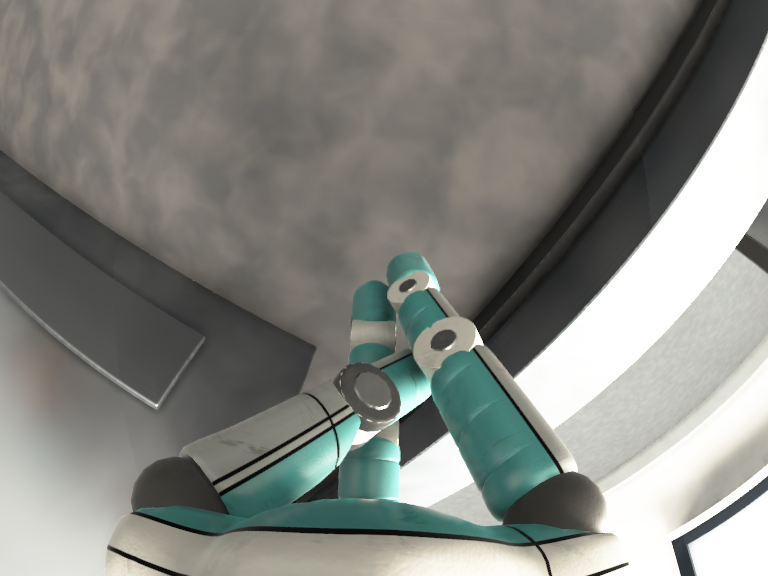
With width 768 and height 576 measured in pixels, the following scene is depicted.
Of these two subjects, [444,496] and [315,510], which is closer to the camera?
[315,510]

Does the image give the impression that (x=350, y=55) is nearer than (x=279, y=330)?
Yes

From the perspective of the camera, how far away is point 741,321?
46.06 inches

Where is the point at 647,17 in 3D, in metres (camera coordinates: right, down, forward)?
(0.171, -0.175, 0.125)

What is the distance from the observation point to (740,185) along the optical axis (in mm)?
111

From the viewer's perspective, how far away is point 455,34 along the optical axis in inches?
6.17

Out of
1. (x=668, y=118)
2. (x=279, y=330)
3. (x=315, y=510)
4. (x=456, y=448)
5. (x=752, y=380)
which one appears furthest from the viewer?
(x=752, y=380)

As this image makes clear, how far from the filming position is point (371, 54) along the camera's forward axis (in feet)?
0.549

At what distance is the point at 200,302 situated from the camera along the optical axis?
0.814ft

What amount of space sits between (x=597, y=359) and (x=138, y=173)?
0.354 meters

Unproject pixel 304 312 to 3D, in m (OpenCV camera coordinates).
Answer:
(-0.063, 0.019, 0.267)

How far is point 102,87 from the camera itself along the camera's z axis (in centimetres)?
17.5

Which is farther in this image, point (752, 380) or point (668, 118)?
point (752, 380)

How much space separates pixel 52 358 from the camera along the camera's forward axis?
0.140 meters

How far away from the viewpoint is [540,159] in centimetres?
19.0

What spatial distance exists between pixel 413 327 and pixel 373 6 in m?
0.182

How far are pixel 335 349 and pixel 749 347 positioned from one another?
2.552m

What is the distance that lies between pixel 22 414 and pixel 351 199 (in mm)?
248

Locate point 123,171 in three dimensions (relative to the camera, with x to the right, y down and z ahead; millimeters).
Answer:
(-212, -95, 213)

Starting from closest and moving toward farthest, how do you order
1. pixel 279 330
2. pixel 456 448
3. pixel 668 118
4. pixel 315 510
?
pixel 315 510 < pixel 668 118 < pixel 456 448 < pixel 279 330

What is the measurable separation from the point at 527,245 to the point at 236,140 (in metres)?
0.209

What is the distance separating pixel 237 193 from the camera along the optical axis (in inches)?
8.63

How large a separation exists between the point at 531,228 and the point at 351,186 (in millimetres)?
122
